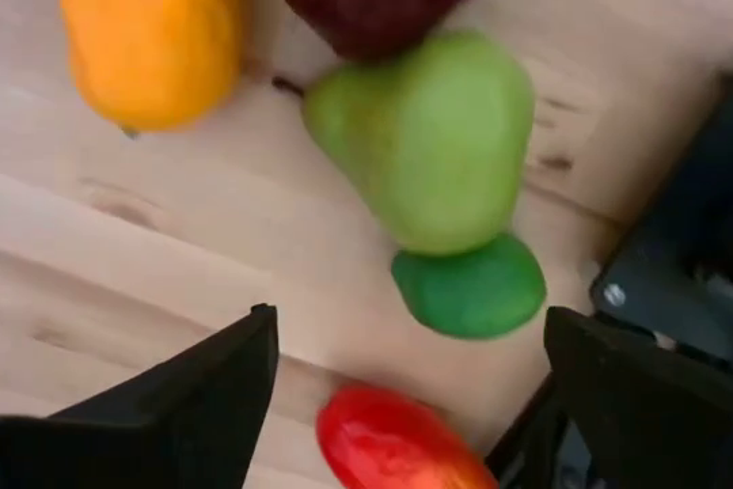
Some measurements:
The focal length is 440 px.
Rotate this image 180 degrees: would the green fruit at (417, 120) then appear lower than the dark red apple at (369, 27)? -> no
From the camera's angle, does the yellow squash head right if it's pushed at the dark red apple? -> yes
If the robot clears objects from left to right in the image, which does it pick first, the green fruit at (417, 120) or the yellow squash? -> the yellow squash
